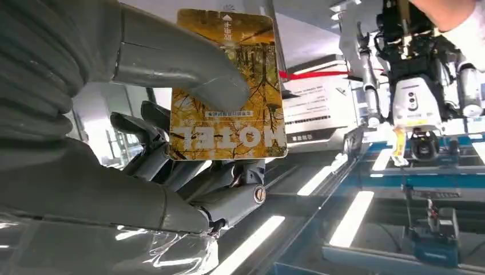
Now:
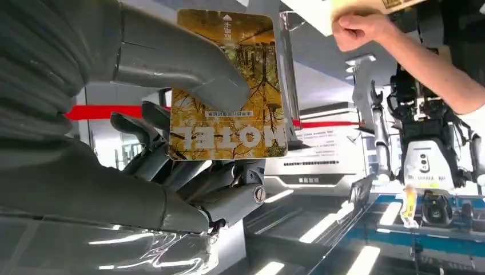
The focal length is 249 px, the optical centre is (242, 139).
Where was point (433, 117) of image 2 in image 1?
[421, 53]
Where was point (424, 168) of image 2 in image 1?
[412, 106]
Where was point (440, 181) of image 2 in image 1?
[428, 117]
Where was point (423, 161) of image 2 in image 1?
[411, 100]
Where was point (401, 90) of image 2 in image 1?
[387, 28]
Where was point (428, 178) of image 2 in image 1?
[416, 115]
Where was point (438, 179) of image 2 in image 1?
[426, 115]
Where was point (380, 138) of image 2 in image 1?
[368, 82]
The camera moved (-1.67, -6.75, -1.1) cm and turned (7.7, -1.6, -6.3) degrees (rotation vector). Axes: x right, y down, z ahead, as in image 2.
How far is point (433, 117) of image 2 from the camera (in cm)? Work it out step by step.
Match in image 1: (421, 53)
Lens distortion: small
With the camera's turn undone = (421, 53) rotated by (-7.7, 1.6, 6.3) degrees = (432, 108)
Parallax in y = 108 − 117 = -9 px, too small to triangulate
Depth by eye ≈ 168.3 cm
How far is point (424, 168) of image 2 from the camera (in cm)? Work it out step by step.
Match in image 1: (412, 106)
Lens distortion: small
With the camera's turn undone = (412, 106) rotated by (-7.7, 1.6, 6.3) degrees = (423, 159)
Parallax in y = 159 − 168 = -9 px, too small to triangulate
Depth by eye ≈ 169.1 cm
